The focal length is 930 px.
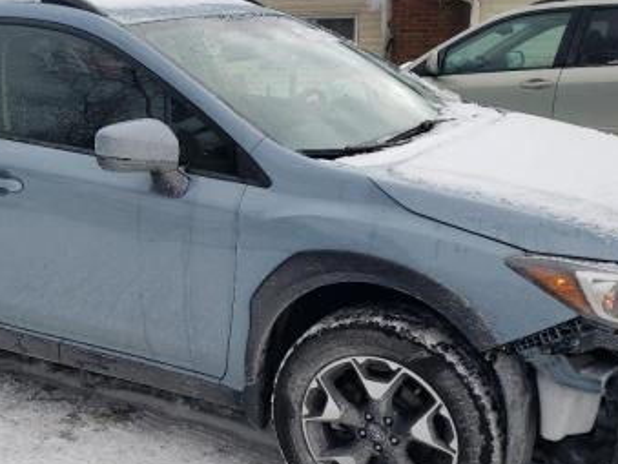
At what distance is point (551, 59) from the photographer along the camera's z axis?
7655 mm

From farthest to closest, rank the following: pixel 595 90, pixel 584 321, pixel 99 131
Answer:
pixel 595 90, pixel 99 131, pixel 584 321

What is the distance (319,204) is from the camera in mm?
2953

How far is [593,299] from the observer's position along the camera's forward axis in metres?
2.58

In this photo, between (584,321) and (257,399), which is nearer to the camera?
(584,321)

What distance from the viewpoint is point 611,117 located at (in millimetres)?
7391

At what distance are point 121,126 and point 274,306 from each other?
2.54 feet

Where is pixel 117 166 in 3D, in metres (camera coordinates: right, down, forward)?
(-0.64, -0.22, 3.06)

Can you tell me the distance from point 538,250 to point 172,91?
54.1 inches

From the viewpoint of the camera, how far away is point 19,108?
361 centimetres

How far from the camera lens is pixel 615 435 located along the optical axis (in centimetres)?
270

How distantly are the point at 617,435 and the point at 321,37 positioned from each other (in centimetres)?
233

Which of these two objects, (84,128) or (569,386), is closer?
(569,386)

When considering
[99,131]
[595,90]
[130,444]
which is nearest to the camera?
[99,131]

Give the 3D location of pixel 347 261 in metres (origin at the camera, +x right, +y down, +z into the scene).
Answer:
(0.12, 0.09, 2.89)

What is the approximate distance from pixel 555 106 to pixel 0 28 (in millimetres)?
5041

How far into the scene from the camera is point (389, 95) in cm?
393

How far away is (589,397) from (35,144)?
2189 mm

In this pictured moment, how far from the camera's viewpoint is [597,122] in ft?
24.5

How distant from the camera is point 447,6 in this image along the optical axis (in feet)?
49.0

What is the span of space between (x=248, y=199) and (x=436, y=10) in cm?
1257

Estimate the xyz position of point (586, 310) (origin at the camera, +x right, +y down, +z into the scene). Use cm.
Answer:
(76, 22, 258)

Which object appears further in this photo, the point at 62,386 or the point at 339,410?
the point at 62,386
